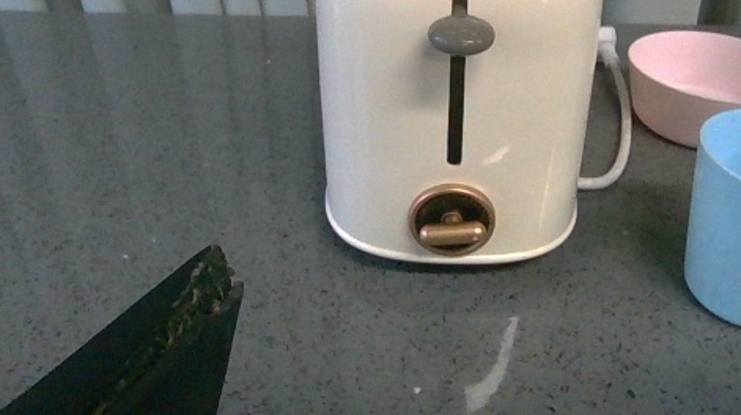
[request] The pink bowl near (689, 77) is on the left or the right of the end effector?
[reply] Right.
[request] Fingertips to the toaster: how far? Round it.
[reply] 13 cm.
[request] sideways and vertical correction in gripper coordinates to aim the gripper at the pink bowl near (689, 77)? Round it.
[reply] 20 cm right, then 14 cm down.
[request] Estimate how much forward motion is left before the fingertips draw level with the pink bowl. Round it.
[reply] 36 cm.
